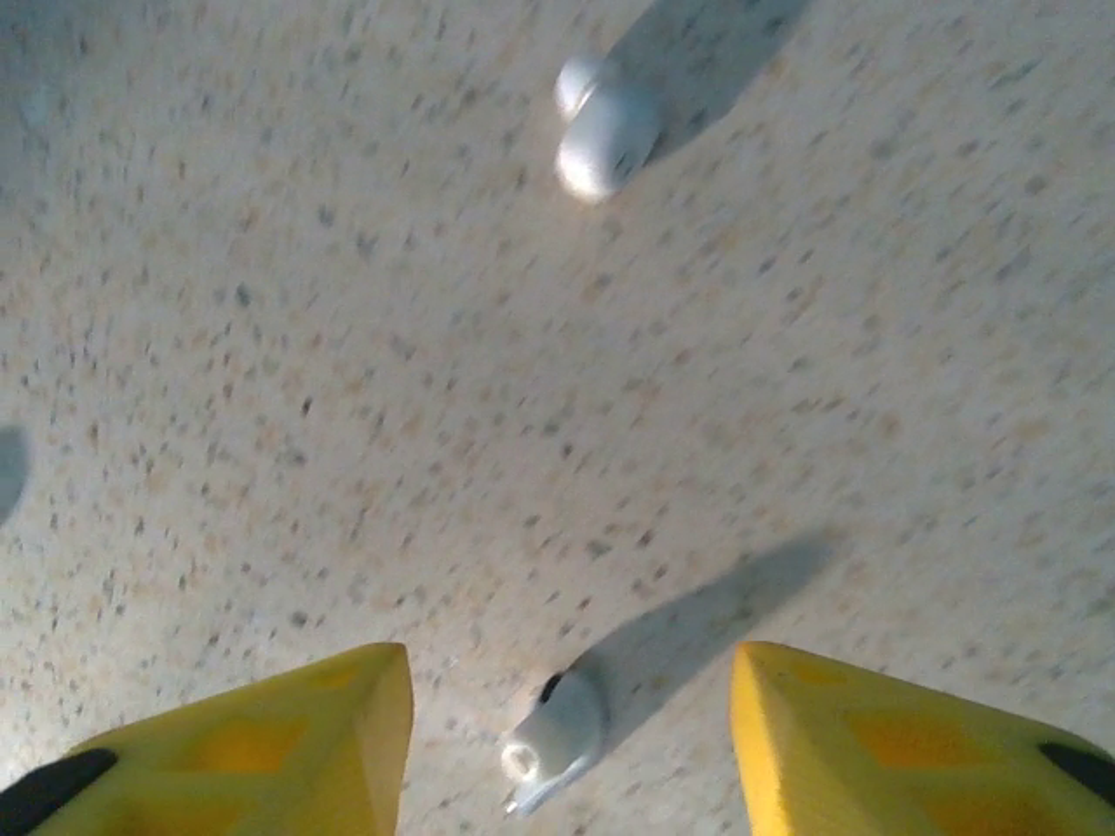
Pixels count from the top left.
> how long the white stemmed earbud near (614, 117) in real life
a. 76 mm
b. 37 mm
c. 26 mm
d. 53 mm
c
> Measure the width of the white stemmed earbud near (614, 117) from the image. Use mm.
18 mm
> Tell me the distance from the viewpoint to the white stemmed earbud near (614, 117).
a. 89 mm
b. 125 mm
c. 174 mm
b
